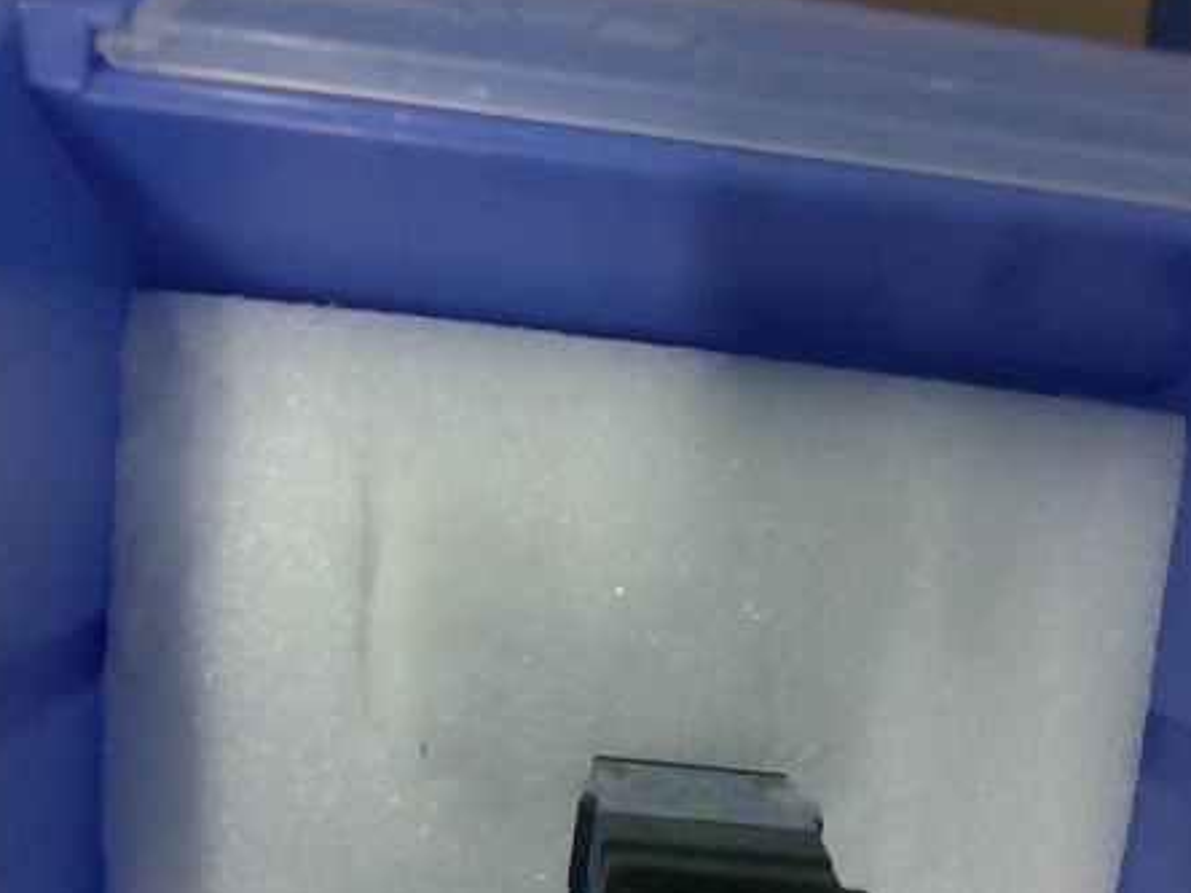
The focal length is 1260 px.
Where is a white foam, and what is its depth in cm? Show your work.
Pixel: (441, 564)
Edges: (108, 733), (1131, 784)
Apparent size = √((1131 - 108)² + (784 - 733)²) = 1024 px
Real size ≈ 17.1 cm
Distance from the camera = focal length · real size / apparent size = 1260 · 17.1 / 1024 = 21.0 cm
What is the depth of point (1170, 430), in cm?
21.0
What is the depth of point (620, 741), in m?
0.21
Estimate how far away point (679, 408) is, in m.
0.20
